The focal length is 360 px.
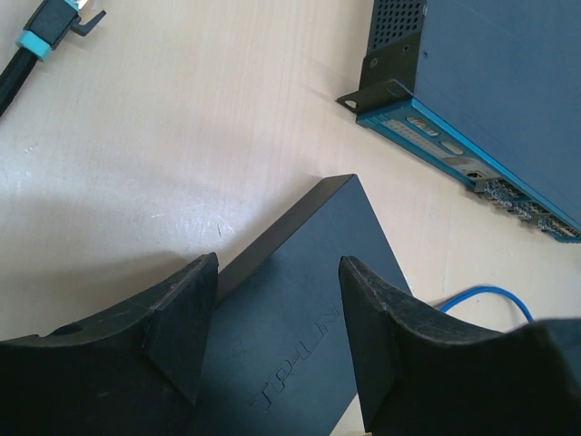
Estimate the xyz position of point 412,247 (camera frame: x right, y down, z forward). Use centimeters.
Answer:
(9.0, 1.8, 26.7)

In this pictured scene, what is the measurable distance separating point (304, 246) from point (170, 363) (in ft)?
0.284

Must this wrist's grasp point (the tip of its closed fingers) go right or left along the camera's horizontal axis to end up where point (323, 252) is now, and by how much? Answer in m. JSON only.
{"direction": "right", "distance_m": 0.021}

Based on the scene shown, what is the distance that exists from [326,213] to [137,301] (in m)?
0.102

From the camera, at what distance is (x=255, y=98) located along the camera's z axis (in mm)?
181

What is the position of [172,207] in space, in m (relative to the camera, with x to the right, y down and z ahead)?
(-0.052, -0.007, 0.155)

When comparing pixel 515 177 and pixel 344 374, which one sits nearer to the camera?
pixel 344 374

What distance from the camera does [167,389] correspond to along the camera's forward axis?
0.090m

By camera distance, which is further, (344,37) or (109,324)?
(344,37)

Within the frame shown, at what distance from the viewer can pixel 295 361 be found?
16.2 centimetres

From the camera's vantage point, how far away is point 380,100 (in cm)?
20.5

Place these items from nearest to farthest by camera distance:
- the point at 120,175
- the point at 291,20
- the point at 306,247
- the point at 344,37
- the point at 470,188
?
the point at 120,175 < the point at 306,247 < the point at 291,20 < the point at 344,37 < the point at 470,188

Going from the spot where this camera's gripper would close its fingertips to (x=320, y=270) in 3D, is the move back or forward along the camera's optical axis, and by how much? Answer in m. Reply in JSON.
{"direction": "forward", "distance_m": 0.022}

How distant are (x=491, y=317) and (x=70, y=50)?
391 millimetres

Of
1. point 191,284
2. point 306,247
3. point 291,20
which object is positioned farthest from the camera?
point 291,20

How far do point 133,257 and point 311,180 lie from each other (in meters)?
0.104

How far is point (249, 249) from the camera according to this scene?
0.175 metres

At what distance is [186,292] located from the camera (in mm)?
106

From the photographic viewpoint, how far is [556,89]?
1.131ft

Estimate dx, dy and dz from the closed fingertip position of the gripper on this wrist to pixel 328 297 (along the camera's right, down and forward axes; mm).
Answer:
(23, 20, 25)

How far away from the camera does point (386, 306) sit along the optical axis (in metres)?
0.089

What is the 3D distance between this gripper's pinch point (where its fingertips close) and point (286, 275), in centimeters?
1.3

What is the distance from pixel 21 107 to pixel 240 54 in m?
0.097

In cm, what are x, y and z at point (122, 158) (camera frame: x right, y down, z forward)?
(-6.9, -2.6, 14.2)

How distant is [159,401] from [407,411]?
0.187 feet

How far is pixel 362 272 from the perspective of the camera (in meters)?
0.119

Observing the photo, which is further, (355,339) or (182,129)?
(182,129)
